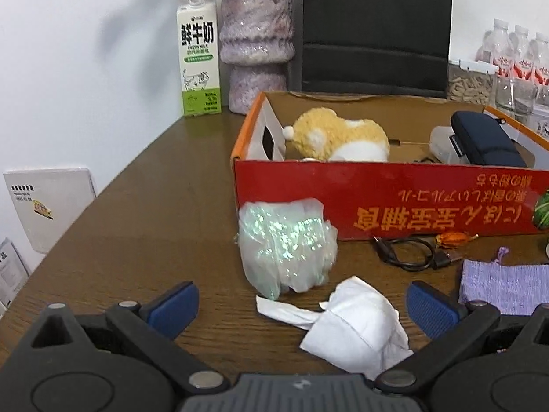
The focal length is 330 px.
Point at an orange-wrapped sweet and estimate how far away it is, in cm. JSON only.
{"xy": [453, 237], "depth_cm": 25.1}
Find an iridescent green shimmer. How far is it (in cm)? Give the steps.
Position in the image: (284, 247)
Edge pixels: (240, 253), (337, 246)
Apparent span = √((337 - 240)² + (253 - 246)²) = 97 px
Actual span ≈ 5.8 cm
Distance = focal length · actual span / apparent span = 330 · 5.8 / 97 = 19.7 cm
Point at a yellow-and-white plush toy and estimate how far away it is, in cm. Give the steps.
Position in the image: (337, 135)
Edge pixels: (284, 134), (386, 135)
Apparent span = √((386 - 284)² + (135 - 134)²) = 102 px
Actual span ≈ 10.7 cm
Distance = focal length · actual span / apparent span = 330 · 10.7 / 102 = 34.6 cm
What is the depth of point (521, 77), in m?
0.559
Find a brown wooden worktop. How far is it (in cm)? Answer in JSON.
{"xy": [139, 208], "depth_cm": 30.7}
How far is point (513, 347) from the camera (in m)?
0.065
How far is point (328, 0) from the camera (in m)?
0.472
